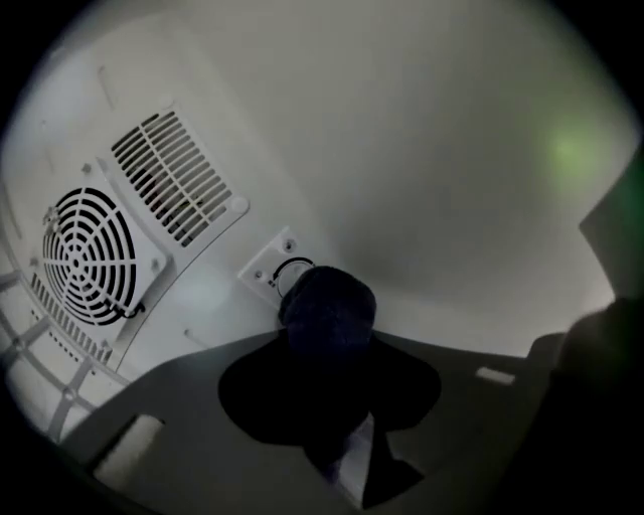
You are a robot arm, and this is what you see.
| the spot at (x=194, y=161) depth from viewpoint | 7.1 cm |
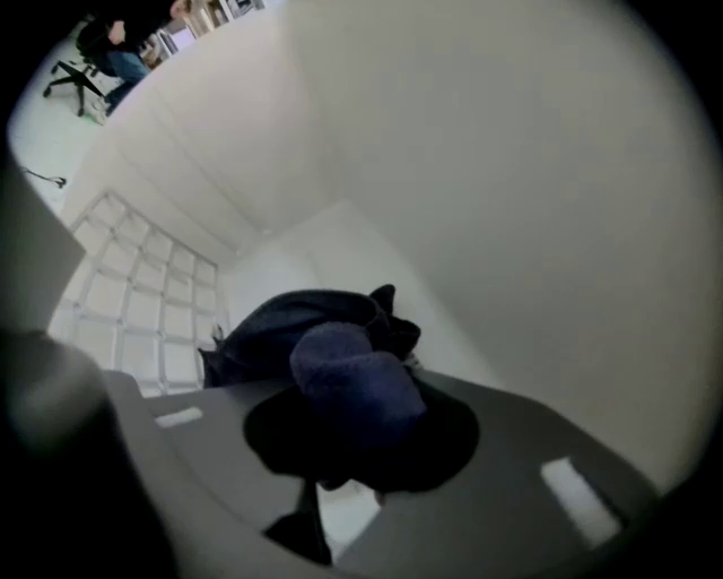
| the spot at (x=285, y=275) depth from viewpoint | 14.9 cm |
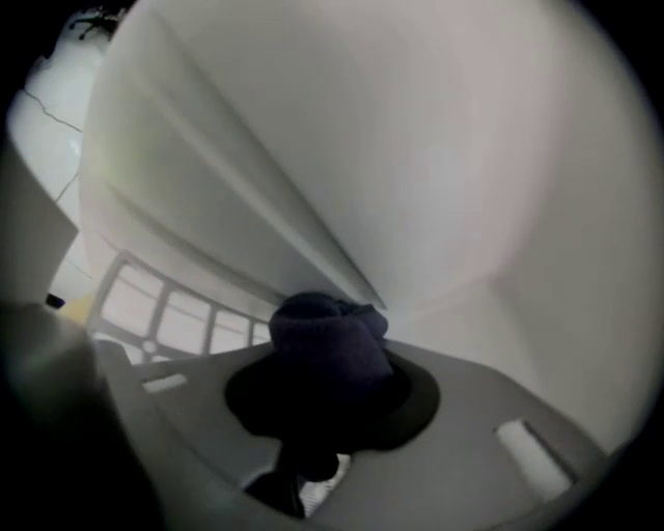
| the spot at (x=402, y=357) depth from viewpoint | 7.1 cm |
